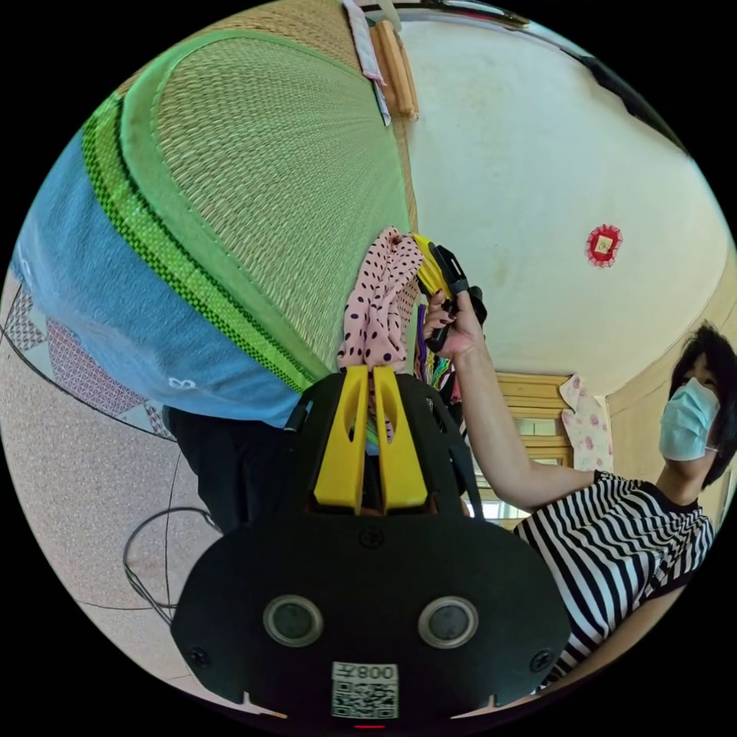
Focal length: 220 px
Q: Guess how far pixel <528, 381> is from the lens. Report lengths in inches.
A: 86.3 inches, roughly.
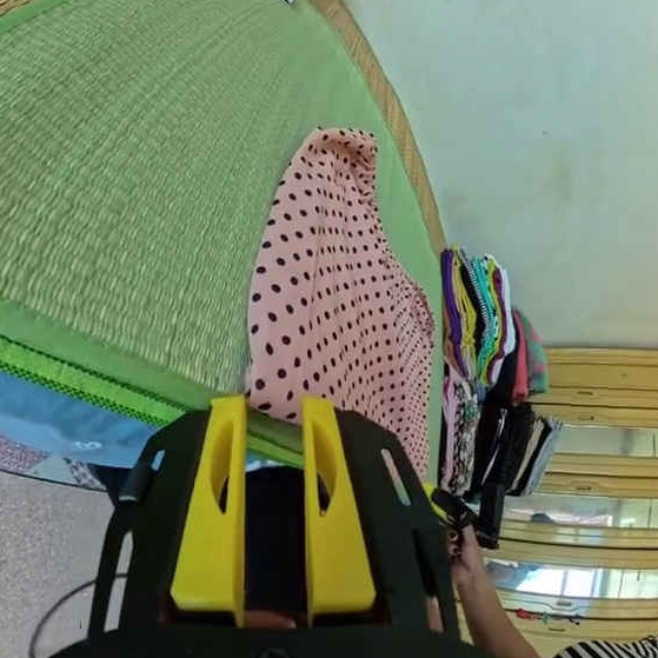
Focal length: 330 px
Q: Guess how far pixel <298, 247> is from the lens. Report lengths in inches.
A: 13.0 inches, roughly.
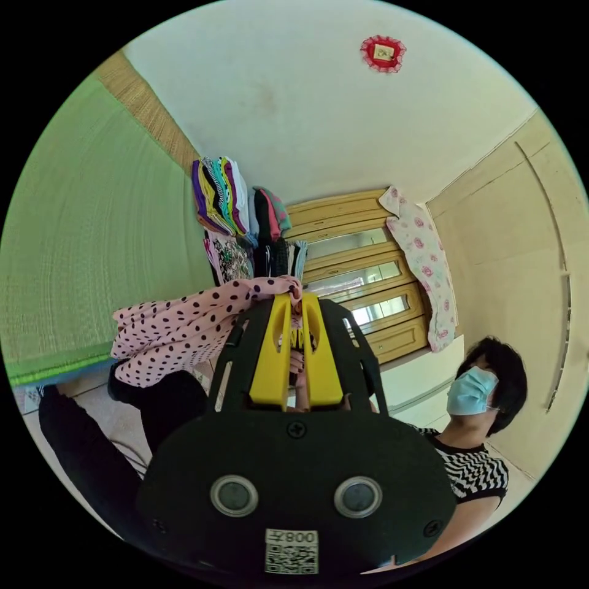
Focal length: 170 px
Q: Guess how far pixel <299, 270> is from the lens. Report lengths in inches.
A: 62.4 inches, roughly.
